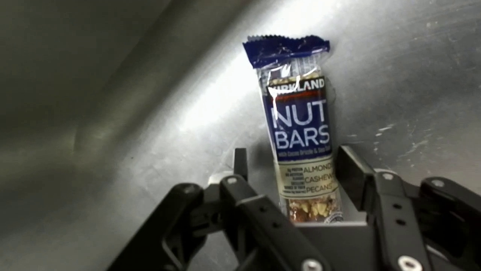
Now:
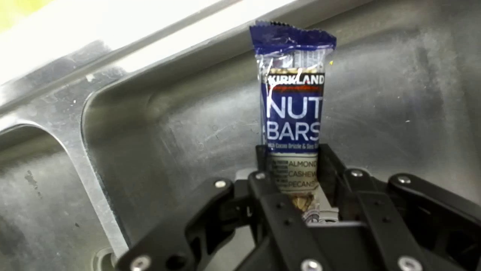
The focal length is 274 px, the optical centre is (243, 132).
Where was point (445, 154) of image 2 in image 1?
out of view
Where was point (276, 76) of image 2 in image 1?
moved
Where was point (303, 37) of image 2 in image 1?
moved
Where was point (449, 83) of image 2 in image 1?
out of view
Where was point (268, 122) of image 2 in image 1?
moved
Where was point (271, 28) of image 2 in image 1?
moved
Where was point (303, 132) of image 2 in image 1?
moved
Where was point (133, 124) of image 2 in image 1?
[49, 204]
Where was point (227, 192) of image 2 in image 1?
on the gripper
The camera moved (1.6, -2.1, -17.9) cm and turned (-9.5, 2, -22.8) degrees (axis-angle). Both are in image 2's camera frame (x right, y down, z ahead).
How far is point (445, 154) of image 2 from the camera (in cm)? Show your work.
Match in image 1: out of view, so can't triangulate
Depth by eye ≈ 29.6 cm
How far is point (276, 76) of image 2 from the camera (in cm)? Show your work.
Match in image 1: it moved, so can't triangulate
Depth by eye ≈ 14.8 cm
